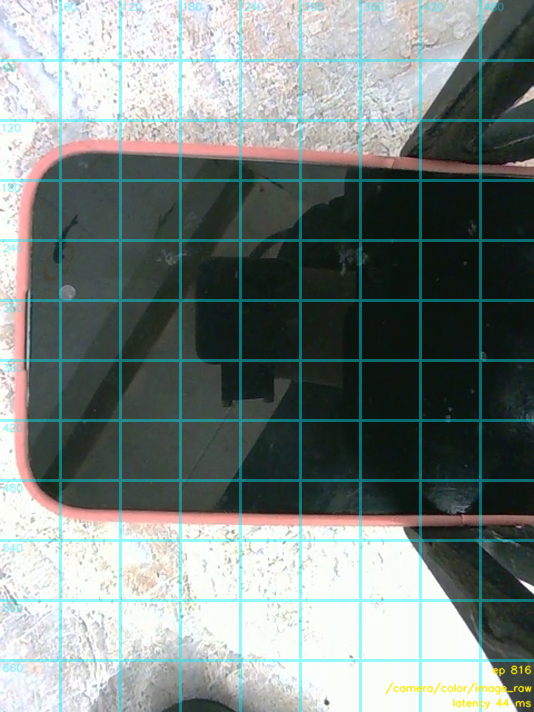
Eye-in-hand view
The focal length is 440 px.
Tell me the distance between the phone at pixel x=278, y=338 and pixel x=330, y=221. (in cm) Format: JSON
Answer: {"answer_cm": 2.4}
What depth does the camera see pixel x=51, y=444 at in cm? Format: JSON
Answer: {"answer_cm": 8.2}
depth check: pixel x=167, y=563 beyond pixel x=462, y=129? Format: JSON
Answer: {"answer": true}
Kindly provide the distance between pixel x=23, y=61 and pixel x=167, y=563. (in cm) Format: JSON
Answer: {"answer_cm": 11.3}
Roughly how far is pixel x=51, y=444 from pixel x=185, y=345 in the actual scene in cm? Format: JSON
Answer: {"answer_cm": 3.2}
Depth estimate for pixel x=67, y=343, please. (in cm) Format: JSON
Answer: {"answer_cm": 8.2}
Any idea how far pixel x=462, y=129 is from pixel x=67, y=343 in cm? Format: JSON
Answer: {"answer_cm": 8.1}
